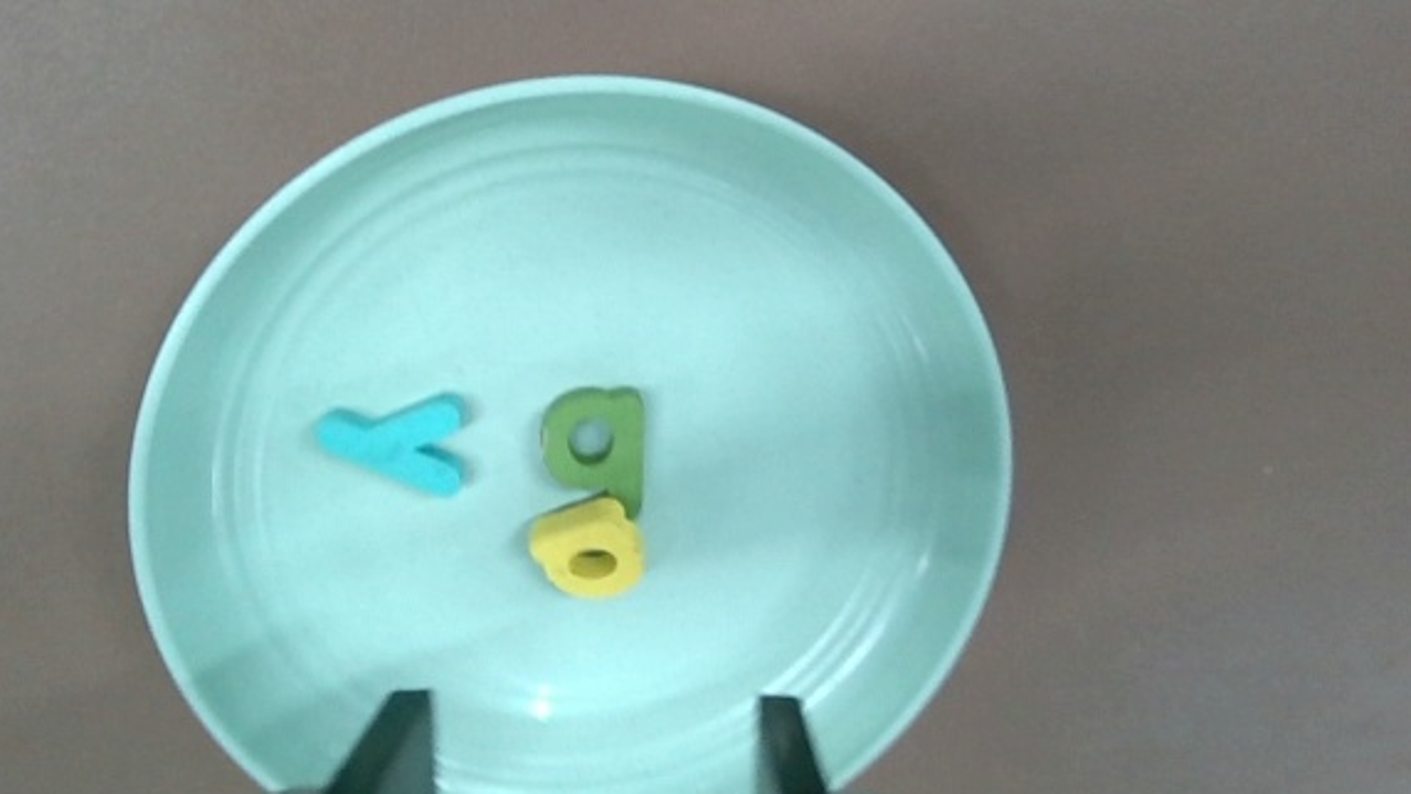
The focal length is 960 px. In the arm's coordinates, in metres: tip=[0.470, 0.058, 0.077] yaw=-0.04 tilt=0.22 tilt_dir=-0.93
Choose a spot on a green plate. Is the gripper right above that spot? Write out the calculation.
Green plate: pixel (805, 297)
Spot straight below the gripper: (571, 558)
Error right in the picture ≈ 0.058 m
Error up in the picture ≈ 0.062 m
Picture right, in the arm's axes = (cos(yaw), sin(yaw)) = (cos(-0.04), sin(-0.04)) = (0.999, -0.040)
Picture up, in the arm's axes = (-sin(yaw), cos(yaw)) = (0.040, 0.999)
Move = error right * picture right + error up * picture up = 0.058 * (0.999, -0.040) + 0.062 * (0.040, 0.999) = (0.060, 0.060) m
New position = tip + move = (0.470, 0.058) + (0.060, 0.060) = (0.530, 0.118) m
Length of the move = sqrt(0.060^2 + 0.060^2) = 0.085 m
Lined up (within 0.02 m)? 0.085 >= 0.02, so no
